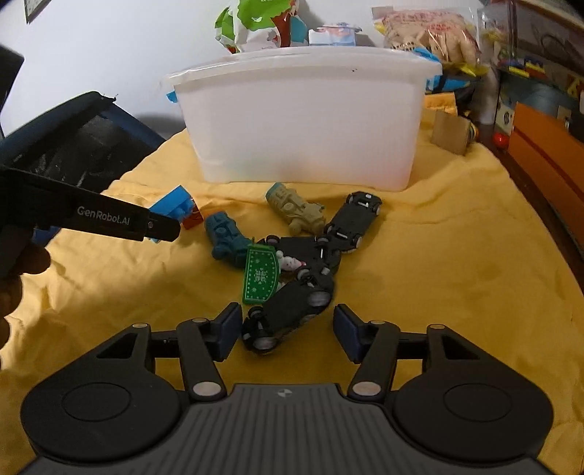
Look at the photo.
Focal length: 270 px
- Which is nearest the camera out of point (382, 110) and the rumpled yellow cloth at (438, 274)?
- the rumpled yellow cloth at (438, 274)
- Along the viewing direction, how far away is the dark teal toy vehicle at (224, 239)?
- 21.1 centimetres
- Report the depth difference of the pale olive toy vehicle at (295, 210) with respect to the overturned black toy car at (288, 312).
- 11.2 centimetres
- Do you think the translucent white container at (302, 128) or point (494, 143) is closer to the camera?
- the translucent white container at (302, 128)
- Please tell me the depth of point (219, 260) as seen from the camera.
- 21.4 centimetres
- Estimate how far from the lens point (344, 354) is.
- 14.7 centimetres
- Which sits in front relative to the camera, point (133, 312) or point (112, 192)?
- point (133, 312)
